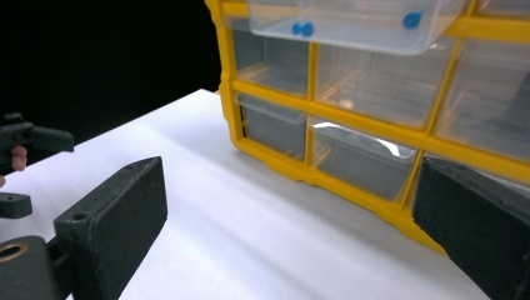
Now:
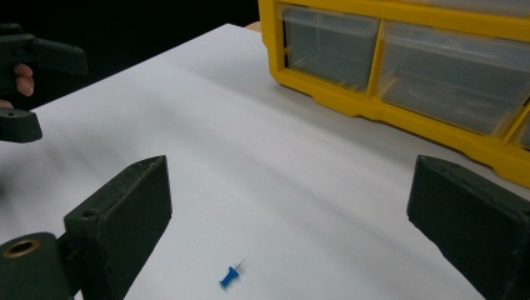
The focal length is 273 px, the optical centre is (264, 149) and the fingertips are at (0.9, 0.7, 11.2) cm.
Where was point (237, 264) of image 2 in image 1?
out of view
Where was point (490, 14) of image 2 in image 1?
[373, 119]
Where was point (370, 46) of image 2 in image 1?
[302, 131]
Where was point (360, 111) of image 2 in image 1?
[301, 177]
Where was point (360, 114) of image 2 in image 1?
[301, 179]
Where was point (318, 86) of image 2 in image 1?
[269, 155]
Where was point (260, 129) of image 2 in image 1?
[219, 192]
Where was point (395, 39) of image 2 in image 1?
[317, 128]
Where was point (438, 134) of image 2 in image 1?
[358, 199]
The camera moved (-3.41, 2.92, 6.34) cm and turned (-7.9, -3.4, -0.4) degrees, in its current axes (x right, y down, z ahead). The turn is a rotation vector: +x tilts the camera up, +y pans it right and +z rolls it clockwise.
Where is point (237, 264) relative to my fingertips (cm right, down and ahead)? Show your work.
Match in image 1: out of view, so can't triangulate
Depth by eye ≈ 19.9 cm
Right of the camera = (x - centre x) · depth / focal length = (237 - 264) · 19.9 / 273 = -2.0 cm
Down from the camera = (y - centre y) · depth / focal length = (264 - 149) · 19.9 / 273 = 8.4 cm
Offset = (right, down, depth) - fingertips = (-2.0, 8.4, 19.9) - (0.9, 0.7, 11.2) = (-2.9, 7.7, 8.7) cm
Between the fingers? no
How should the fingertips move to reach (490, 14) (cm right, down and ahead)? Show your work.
Match in image 1: (373, 119)
Lens distortion: small
Corrected for the turn = (373, 119) rotated by (7.9, 3.4, 0.4) degrees = (396, 80)
Shift in x = 396 - 490 = -94 px
Pixels from centre = 396 - 264 = 132 px
Depth = (focal length · move right - pixels from centre · move ahead) / shift = (273 · (-3.41) - 132 · 6.34) / (-94) = (-930.93 - 836.88) / (-94) = -1767.81 / (-94) = 18.8 cm
Right of the camera ≈ 15.7 cm
Down from the camera ≈ -9.4 cm
Offset = (right, down, depth) - fingertips = (15.7, -9.4, 18.8) - (0.9, 0.7, 11.2) = (14.8, -10.1, 7.6) cm
Between the fingers? no
